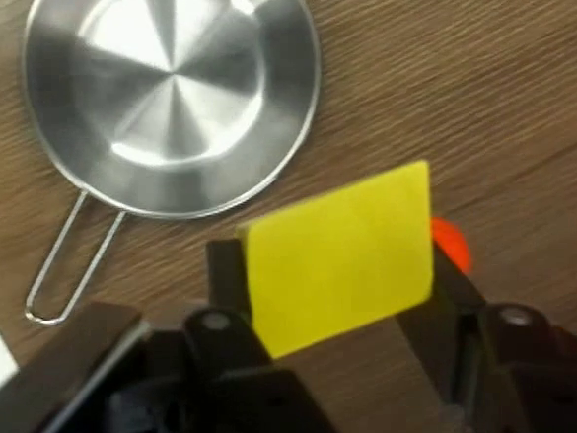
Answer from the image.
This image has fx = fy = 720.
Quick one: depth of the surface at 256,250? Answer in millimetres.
141 mm, roughly.
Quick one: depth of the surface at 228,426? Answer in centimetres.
Around 9.9 cm.
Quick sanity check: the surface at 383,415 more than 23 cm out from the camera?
Yes.
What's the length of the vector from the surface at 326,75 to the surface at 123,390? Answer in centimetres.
About 27.8 cm.
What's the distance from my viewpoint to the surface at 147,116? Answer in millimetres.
350 mm from the camera.
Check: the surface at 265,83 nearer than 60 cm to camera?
Yes.
